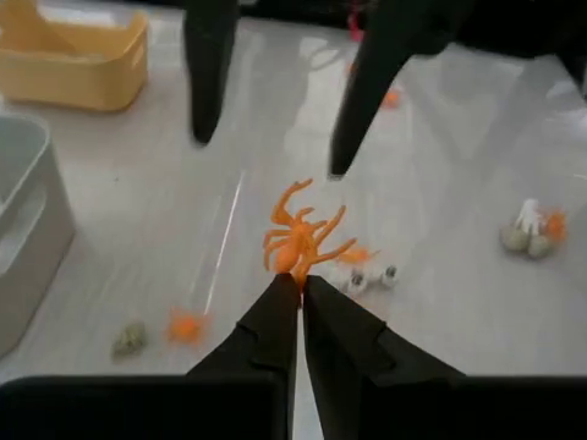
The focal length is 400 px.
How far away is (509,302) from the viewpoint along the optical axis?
0.288 m

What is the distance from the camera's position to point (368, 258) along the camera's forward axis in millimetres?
290

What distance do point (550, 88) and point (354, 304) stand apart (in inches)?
20.22

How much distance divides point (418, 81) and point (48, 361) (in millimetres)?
441

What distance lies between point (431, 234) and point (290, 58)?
26.8 centimetres

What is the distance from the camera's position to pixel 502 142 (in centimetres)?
40.4

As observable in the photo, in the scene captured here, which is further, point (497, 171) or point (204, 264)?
point (497, 171)

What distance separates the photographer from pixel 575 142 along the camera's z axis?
1.368ft

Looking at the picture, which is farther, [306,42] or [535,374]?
[306,42]

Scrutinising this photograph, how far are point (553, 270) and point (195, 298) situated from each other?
26.6 centimetres

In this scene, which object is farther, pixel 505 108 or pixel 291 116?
pixel 505 108

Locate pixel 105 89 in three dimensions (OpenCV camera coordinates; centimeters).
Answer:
(-17.0, -11.8, 34.5)

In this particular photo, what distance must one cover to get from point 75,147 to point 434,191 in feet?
1.037

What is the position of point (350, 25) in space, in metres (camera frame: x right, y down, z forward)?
(0.071, -0.249, 0.512)

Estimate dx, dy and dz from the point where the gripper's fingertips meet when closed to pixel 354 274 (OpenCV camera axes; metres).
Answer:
(0.039, 0.017, 0.166)

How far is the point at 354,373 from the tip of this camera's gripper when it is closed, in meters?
0.047

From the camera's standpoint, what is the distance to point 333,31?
510 millimetres

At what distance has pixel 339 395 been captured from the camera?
7.2 centimetres

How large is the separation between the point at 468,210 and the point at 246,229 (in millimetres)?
186

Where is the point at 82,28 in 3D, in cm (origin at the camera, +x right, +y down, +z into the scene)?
(-22.0, -20.0, 39.6)

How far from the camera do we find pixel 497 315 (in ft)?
0.919

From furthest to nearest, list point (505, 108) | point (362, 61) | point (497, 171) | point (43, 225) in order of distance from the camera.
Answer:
1. point (505, 108)
2. point (497, 171)
3. point (43, 225)
4. point (362, 61)

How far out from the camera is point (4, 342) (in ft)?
0.702

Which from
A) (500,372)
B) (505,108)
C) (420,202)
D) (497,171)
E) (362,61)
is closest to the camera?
(362,61)

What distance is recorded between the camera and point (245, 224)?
304mm

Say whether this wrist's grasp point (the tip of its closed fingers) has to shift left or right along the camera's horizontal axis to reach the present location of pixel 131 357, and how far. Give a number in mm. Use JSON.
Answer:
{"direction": "left", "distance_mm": 100}

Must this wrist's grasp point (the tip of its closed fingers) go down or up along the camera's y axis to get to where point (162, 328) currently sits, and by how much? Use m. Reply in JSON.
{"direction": "down", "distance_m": 0.049}
